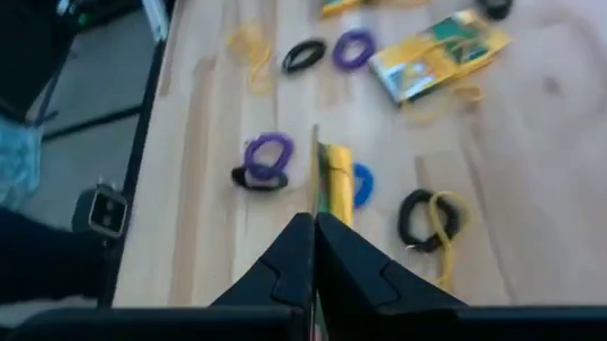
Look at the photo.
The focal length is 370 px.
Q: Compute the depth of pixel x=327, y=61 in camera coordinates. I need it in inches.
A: It's 17.0 inches away.
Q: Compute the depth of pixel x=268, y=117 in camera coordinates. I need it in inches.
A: It's 16.6 inches away.
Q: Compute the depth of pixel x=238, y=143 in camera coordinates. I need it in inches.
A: It's 16.5 inches away.
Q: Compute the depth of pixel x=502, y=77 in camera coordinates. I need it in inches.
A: It's 13.8 inches away.
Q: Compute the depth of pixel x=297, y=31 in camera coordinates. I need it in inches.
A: It's 18.8 inches away.
